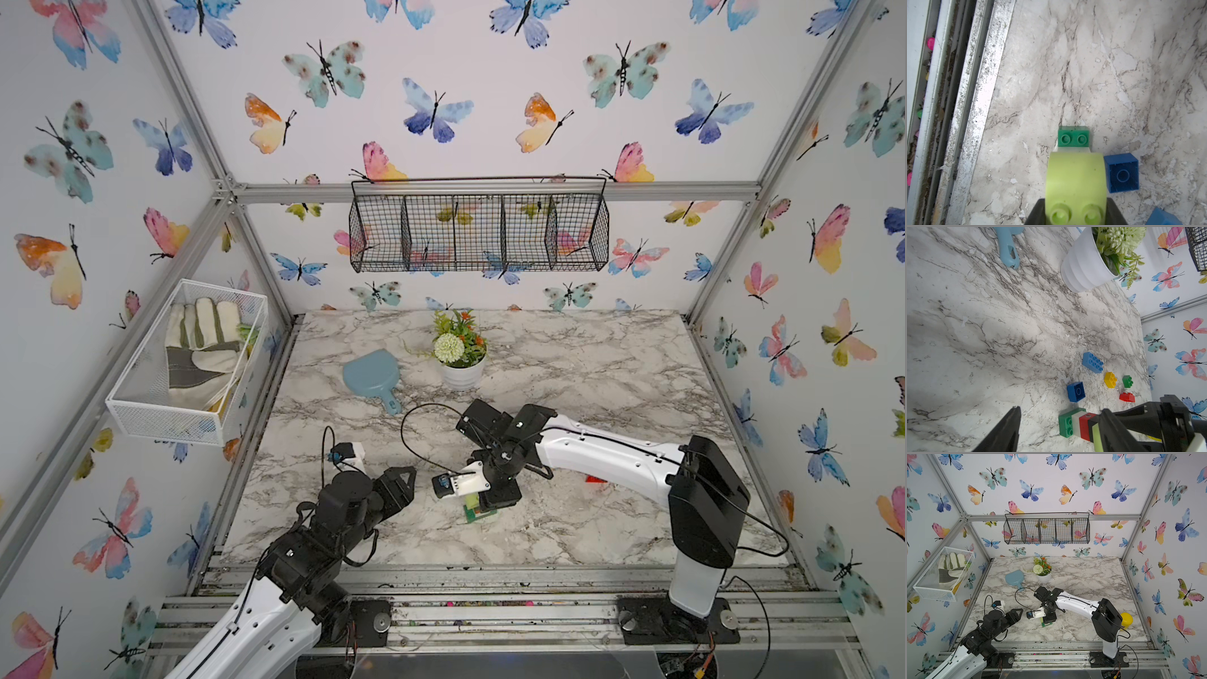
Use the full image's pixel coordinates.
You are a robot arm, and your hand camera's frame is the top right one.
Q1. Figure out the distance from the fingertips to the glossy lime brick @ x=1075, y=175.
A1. Estimated at 2.8 centimetres.

